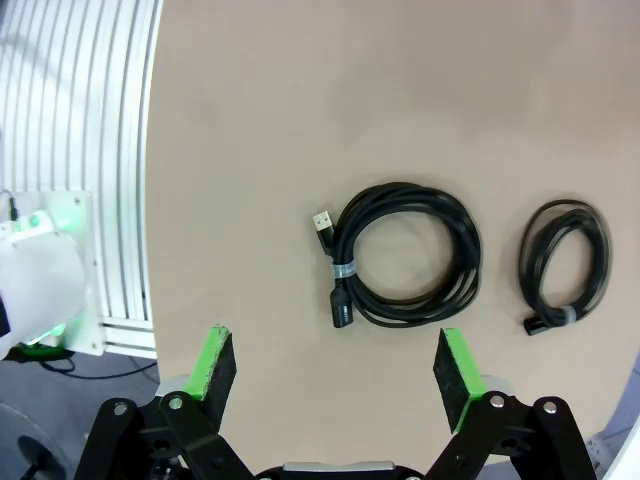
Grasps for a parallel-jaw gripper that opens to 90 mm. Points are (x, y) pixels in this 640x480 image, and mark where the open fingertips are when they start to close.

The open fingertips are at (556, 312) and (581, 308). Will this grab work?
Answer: No

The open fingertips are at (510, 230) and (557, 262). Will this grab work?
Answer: Yes

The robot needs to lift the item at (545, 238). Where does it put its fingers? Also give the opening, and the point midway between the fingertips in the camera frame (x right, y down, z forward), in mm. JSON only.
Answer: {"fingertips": [[499, 281], [557, 258]], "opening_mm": 71, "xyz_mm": [196, 20, 303]}

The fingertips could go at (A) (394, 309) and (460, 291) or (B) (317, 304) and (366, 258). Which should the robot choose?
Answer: B

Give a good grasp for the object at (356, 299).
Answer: [[318, 269], [368, 259]]

